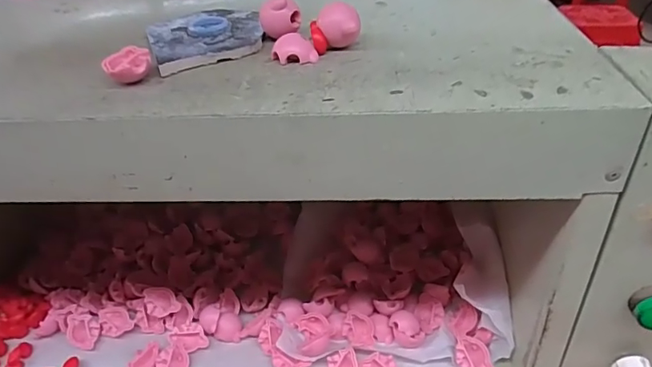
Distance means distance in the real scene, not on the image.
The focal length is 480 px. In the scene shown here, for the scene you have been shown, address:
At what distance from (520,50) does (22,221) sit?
1.889 ft

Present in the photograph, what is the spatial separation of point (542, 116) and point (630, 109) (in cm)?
4.3

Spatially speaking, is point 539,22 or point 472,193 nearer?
point 472,193

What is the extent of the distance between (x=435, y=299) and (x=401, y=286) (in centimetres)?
3.6

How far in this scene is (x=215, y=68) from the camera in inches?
12.26

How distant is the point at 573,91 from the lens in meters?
0.261

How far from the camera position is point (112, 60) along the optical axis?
296 mm

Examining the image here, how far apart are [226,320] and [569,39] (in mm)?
375

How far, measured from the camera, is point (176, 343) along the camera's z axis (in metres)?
0.450

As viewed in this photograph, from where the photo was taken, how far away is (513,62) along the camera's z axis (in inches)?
11.57

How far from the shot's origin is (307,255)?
1.732 feet

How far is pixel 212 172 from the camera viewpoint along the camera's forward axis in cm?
28.8

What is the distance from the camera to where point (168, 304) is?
472 mm

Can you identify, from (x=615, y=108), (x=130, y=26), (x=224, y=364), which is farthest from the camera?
(x=224, y=364)

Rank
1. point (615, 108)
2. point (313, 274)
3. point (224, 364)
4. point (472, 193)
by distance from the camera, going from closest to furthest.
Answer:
point (615, 108) < point (472, 193) < point (224, 364) < point (313, 274)

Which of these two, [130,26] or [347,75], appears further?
[130,26]

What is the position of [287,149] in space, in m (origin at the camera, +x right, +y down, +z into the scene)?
(-0.022, -0.020, 0.276)

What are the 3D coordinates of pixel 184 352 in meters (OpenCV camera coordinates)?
(-0.132, 0.158, 0.447)

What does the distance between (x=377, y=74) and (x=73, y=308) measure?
395 mm

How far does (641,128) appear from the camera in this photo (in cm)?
25.3

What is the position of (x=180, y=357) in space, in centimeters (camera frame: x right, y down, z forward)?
(-13.5, 16.1, 44.4)

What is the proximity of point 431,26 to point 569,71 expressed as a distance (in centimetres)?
11.3

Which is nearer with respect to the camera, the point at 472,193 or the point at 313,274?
the point at 472,193
